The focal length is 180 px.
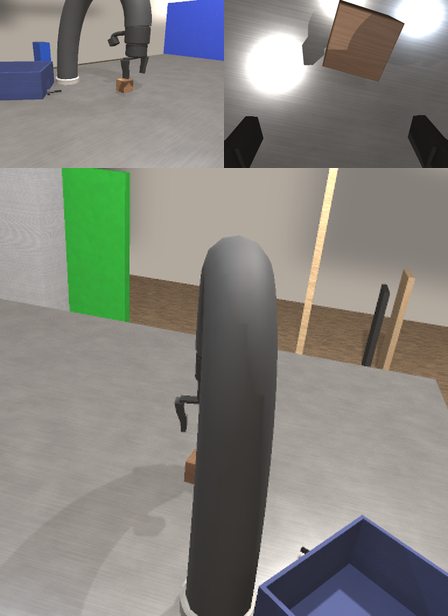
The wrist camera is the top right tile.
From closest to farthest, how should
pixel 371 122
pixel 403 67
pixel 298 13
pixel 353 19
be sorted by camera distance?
pixel 353 19 → pixel 298 13 → pixel 403 67 → pixel 371 122

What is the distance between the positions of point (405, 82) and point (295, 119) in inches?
4.67

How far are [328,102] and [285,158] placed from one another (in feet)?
0.328

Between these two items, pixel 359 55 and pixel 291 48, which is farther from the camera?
pixel 291 48

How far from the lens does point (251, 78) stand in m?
0.167

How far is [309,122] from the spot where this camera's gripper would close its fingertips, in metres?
0.086

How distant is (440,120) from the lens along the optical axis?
18.6 cm

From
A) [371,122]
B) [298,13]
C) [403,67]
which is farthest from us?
[371,122]

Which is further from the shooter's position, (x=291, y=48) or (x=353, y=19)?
(x=291, y=48)

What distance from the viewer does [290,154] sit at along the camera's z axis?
0.704 feet

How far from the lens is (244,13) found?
0.459ft

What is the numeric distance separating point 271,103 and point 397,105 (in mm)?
127

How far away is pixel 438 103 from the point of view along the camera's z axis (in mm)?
177

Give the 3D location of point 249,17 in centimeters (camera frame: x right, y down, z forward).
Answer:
(-6.9, -5.4, 14.1)

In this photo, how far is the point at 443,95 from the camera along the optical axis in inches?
6.77

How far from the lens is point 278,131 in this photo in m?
0.198

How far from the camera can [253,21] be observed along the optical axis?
0.143m

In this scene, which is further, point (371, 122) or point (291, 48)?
point (371, 122)

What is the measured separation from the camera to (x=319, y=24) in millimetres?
143

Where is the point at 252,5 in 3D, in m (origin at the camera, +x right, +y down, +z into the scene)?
(-0.065, -0.061, 0.137)

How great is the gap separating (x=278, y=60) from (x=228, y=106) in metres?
0.079

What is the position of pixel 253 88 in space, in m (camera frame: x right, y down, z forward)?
(-0.081, 0.004, 0.172)

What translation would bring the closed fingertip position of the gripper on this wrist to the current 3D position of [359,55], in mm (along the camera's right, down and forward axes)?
(15, -45, 2)

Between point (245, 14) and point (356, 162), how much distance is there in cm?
19.8

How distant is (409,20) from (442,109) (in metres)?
0.101

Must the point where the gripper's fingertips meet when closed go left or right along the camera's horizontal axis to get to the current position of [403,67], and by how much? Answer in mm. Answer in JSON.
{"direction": "right", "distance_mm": 61}
